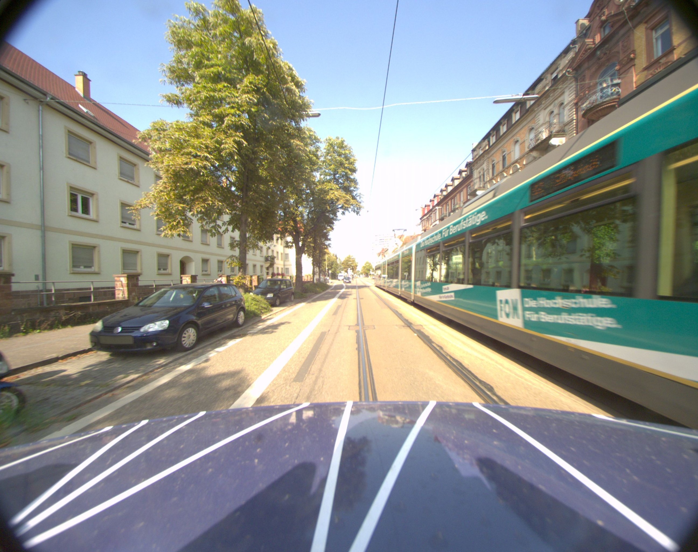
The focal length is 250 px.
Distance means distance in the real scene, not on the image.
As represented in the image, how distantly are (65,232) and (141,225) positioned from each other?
15.3 feet

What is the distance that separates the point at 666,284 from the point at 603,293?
121 inches

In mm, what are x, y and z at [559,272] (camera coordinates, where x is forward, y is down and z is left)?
(2963, -76, -2530)

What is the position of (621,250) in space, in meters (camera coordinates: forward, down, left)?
(4.60, -0.53, -5.09)

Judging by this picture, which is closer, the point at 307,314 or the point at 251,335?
the point at 251,335

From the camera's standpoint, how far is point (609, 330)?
8.07 ft

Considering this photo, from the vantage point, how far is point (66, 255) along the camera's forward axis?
12.6 metres

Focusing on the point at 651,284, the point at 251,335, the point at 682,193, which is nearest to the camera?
the point at 682,193

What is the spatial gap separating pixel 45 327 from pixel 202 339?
4915 mm

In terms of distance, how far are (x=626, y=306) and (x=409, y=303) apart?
33.3 ft

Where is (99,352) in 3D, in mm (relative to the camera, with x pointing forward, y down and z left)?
(4676, 1399, 4787)

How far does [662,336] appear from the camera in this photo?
6.71 feet

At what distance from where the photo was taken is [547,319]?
324 cm

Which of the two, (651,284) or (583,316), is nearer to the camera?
(651,284)

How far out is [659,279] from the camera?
2210mm

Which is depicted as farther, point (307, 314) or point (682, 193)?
point (307, 314)

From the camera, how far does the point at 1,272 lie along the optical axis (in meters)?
10.3

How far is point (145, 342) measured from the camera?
4.80 meters

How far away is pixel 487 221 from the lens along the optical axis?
481 cm

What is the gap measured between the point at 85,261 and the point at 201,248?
10.4 meters

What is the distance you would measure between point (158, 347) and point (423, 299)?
25.9 ft

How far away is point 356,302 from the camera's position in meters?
14.9

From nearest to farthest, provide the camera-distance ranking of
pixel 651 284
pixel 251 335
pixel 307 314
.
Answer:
1. pixel 651 284
2. pixel 251 335
3. pixel 307 314
